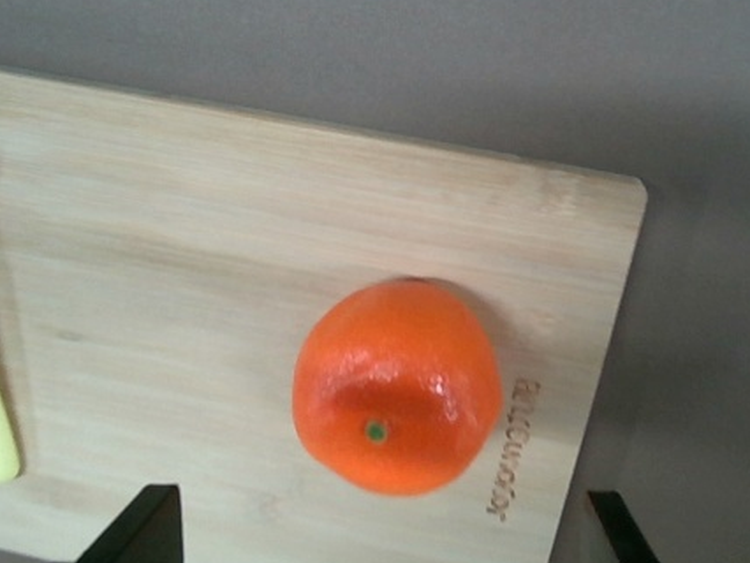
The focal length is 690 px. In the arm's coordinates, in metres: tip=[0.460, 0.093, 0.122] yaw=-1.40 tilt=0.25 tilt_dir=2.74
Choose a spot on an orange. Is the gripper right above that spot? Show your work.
Orange: pixel (395, 387)
Going straight down, the gripper lands at: (420, 402)
Gap right in the picture ≈ -0.008 m
Gap up in the picture ≈ 0.004 m
Picture right, in the arm's axes = (cos(yaw), sin(yaw)) = (cos(-1.40), sin(-1.40)) = (0.170, -0.985)
Picture up, in the arm's axes = (-sin(yaw), cos(yaw)) = (0.985, 0.170)
Move = gap right * picture right + gap up * picture up = -0.008 * (0.170, -0.985) + 0.004 * (0.985, 0.170) = (0.003, 0.009) m
Goal = tip + move = (0.460, 0.093) + (0.003, 0.009) = (0.463, 0.102) m
Distance to move = sqrt(0.003^2 + 0.009^2) = 0.009 m
Lined up (within 0.02 m)? 0.009 < 0.02, so yes
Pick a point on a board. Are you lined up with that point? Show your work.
Board: pixel (208, 264)
Going straight down, the gripper lands at: (420, 402)
Gap right in the picture ≈ -0.092 m
Gap up in the picture ≈ 0.030 m
Picture right, in the arm's axes = (cos(yaw), sin(yaw)) = (cos(-1.40), sin(-1.40)) = (0.170, -0.985)
Picture up, in the arm's axes = (-sin(yaw), cos(yaw)) = (0.985, 0.170)
Move = gap right * picture right + gap up * picture up = -0.092 * (0.170, -0.985) + 0.030 * (0.985, 0.170) = (0.014, 0.096) m
Goal = tip + move = (0.460, 0.093) + (0.014, 0.096) = (0.474, 0.189) m
Distance to move = sqrt(0.014^2 + 0.096^2) = 0.097 m
Lined up (within 0.02 m)? 0.097 >= 0.02, so no
